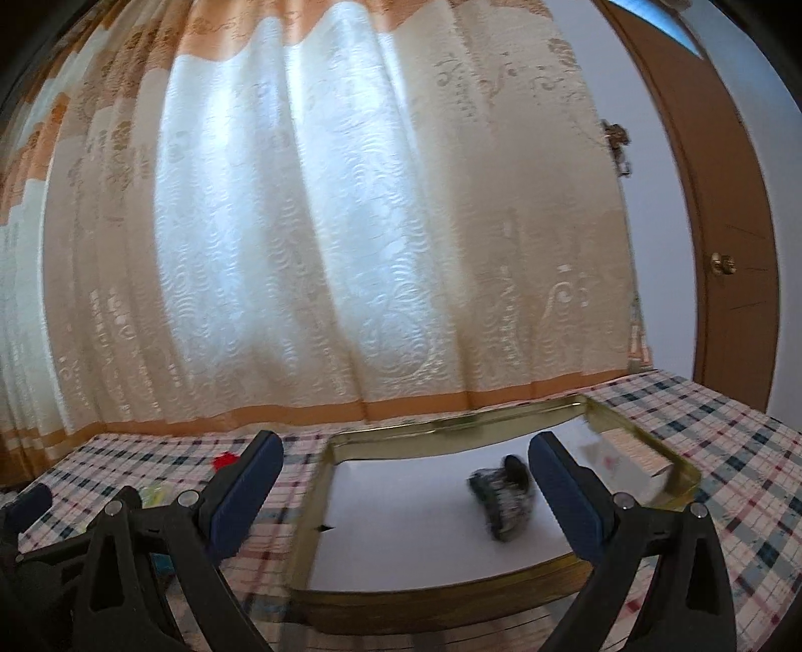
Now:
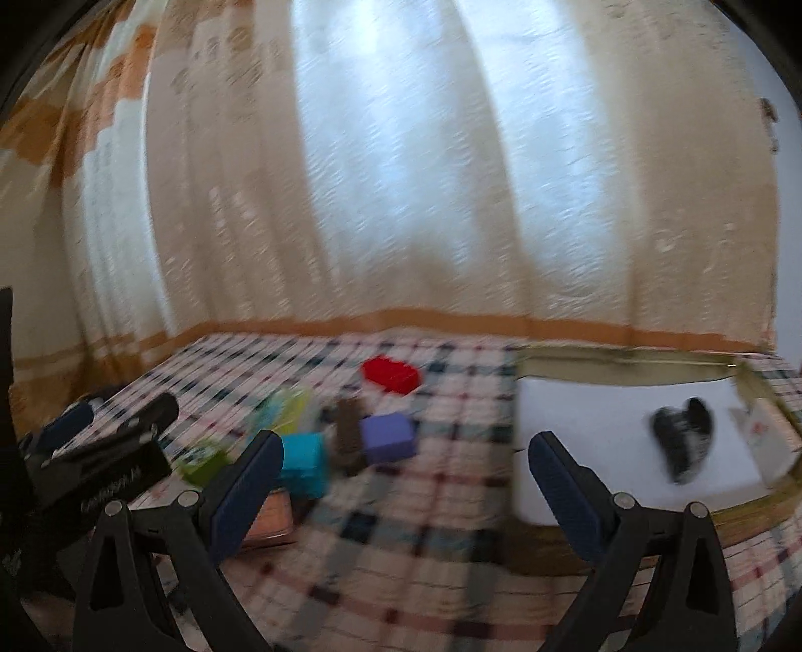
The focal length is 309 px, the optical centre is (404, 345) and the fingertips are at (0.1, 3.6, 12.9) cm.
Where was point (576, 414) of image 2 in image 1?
[392, 488]
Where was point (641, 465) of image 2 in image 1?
[459, 527]
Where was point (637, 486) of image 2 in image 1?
[453, 549]
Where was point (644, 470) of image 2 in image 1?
[462, 532]
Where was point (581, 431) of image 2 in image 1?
[395, 503]
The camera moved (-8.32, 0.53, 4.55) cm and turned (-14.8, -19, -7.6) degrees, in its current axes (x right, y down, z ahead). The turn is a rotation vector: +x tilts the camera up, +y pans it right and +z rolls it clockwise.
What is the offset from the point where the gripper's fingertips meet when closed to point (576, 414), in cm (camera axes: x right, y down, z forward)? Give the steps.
Same point in image 1: (392, 488)
Lens distortion: too large to triangulate
Depth ≈ 23.6 cm
Right of the camera ≈ 15.0 cm
Down from the camera ≈ 6.0 cm
Offset = (right, down, depth) - fingertips = (15.0, 6.0, 23.6) - (0.1, 3.6, 12.9) = (14.9, 2.4, 10.7) cm
Between the fingers? no
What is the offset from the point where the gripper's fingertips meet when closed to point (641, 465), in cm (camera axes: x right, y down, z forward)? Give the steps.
Same point in image 1: (459, 527)
Lens distortion: too large to triangulate
Depth ≈ 17.0 cm
Right of the camera ≈ 18.0 cm
Down from the camera ≈ 9.1 cm
Offset = (right, down, depth) - fingertips = (18.0, 9.1, 17.0) - (0.1, 3.6, 12.9) = (17.9, 5.5, 4.1) cm
Between the fingers? no
